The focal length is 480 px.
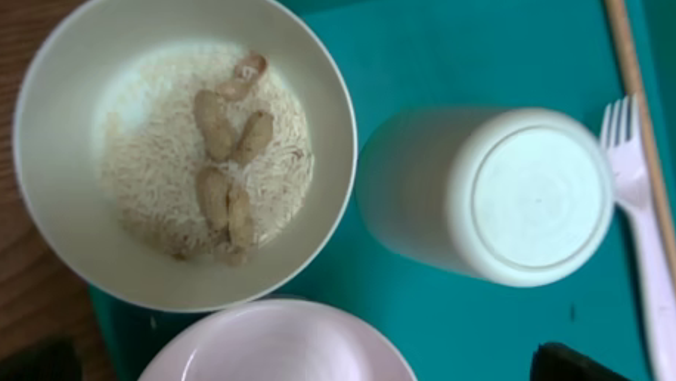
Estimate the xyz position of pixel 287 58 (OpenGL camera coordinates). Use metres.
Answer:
(-0.021, 0.054, -0.195)

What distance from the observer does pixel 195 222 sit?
205 mm

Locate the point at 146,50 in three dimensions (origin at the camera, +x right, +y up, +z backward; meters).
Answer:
(-0.081, 0.059, -0.198)

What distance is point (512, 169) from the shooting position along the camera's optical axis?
0.15 m

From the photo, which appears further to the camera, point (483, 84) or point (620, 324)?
point (620, 324)

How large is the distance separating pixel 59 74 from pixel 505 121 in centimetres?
15.6

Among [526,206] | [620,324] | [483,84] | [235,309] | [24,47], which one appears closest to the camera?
[526,206]

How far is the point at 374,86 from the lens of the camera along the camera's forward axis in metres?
0.23

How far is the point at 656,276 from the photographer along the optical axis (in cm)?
25.8

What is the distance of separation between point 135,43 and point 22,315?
13.2 cm

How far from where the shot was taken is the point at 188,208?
204 millimetres

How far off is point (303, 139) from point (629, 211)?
0.17 meters

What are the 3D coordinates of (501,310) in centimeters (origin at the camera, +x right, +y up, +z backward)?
(8.2, -6.1, -24.9)

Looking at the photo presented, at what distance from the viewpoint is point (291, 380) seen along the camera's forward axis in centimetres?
22.3

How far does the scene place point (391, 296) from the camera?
238mm

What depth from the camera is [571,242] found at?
0.16 meters

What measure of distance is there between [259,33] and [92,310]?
145 millimetres

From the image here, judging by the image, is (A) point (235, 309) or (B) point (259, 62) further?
(B) point (259, 62)

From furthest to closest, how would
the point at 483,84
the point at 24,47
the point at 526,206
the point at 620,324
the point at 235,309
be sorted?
the point at 620,324, the point at 483,84, the point at 24,47, the point at 235,309, the point at 526,206

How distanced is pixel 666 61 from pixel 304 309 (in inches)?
8.42

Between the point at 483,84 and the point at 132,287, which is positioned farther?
the point at 483,84

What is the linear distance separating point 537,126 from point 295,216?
0.332 ft

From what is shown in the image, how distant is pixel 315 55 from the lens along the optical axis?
0.18 m
